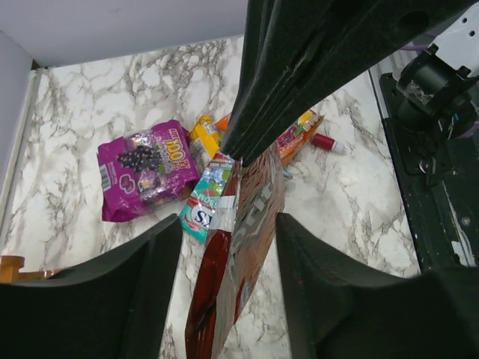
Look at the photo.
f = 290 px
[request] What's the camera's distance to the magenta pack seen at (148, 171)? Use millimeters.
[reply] Around 474mm
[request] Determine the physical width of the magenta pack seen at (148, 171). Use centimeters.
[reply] Around 15.6cm
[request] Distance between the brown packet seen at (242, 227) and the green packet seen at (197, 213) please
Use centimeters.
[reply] Around 33.5cm
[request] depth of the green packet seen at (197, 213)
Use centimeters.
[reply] Around 46.7cm
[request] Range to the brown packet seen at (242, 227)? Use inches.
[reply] Around 5.6in
